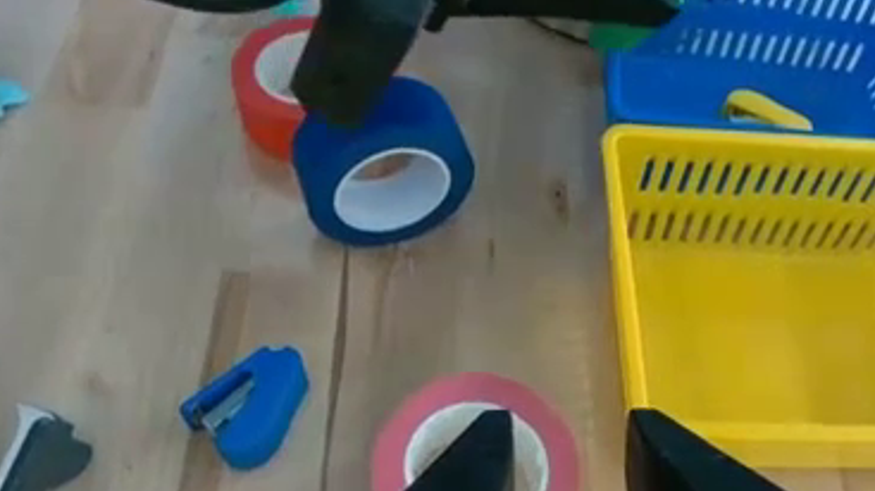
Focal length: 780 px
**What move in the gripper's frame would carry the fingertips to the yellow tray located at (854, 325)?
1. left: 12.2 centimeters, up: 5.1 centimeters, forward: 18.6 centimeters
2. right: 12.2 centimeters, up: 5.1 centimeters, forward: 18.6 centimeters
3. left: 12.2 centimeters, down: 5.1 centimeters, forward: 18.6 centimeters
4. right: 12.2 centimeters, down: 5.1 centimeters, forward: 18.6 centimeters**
4

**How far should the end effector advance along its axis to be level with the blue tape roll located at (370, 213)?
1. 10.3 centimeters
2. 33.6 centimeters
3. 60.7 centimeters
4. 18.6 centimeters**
4

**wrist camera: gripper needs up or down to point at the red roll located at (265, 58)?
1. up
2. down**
1

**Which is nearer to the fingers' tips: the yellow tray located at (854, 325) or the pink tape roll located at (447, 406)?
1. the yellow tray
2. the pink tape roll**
2

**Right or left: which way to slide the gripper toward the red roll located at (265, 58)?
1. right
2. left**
2

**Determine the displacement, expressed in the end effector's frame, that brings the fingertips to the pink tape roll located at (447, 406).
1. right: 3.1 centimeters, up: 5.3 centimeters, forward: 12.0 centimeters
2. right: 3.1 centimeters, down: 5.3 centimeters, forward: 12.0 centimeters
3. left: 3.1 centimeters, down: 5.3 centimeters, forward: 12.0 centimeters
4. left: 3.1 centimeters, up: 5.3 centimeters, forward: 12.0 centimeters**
3

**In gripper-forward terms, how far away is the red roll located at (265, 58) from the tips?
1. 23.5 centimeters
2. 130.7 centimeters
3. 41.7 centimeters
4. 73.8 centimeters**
1

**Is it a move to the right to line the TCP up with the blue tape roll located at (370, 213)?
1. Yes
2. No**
2

